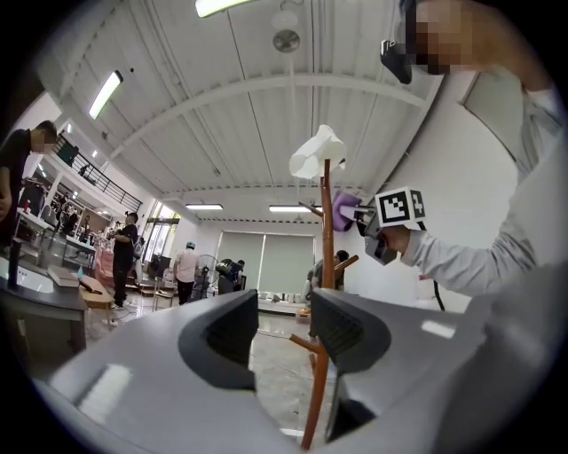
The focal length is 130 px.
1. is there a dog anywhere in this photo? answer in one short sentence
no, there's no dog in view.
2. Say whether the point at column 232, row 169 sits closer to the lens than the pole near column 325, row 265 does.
no
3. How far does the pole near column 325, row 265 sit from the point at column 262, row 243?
4.03 m
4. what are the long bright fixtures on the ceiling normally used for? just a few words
lighting up the room
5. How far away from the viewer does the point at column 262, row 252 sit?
4.14 m
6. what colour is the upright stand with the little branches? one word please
brown
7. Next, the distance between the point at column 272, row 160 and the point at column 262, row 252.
2.87 m
